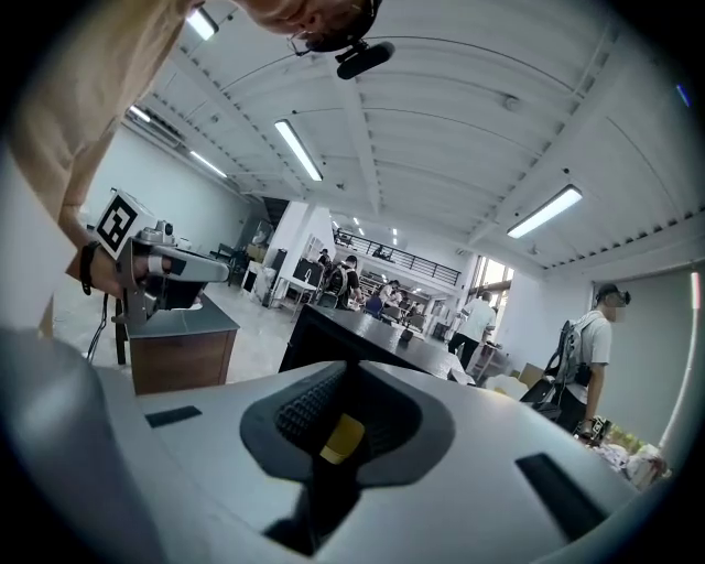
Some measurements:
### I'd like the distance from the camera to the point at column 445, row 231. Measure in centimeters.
287.3

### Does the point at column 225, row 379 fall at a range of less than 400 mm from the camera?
no

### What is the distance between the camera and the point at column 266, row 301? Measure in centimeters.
358.5

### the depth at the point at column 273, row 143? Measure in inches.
90.5

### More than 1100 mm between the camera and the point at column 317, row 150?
yes

